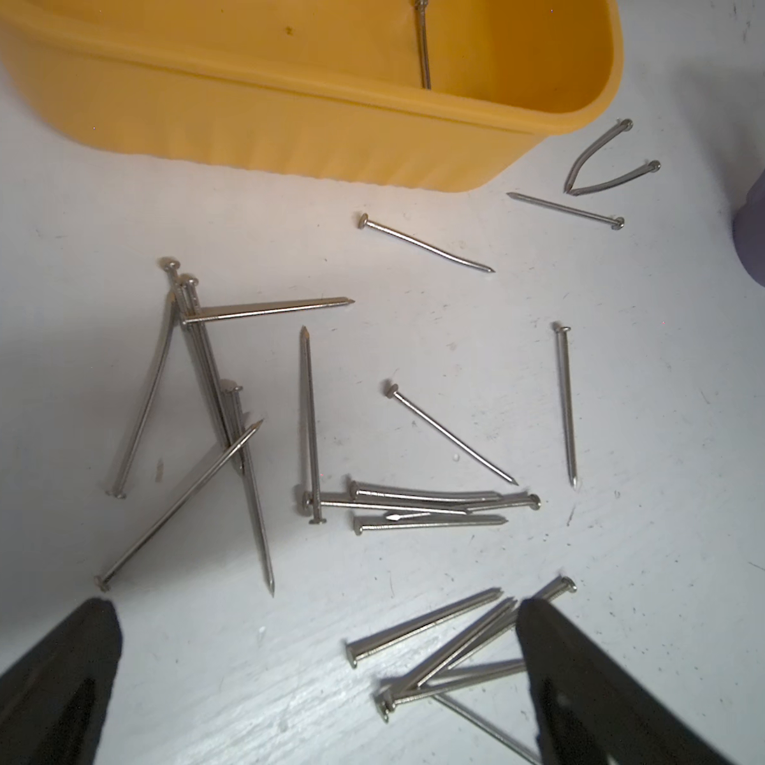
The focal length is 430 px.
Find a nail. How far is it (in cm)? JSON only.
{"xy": [394, 391], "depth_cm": 18.6}
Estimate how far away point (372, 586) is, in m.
0.17
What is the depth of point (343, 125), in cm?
15.2
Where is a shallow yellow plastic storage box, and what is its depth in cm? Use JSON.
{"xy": [284, 86], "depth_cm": 13.0}
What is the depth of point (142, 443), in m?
0.16
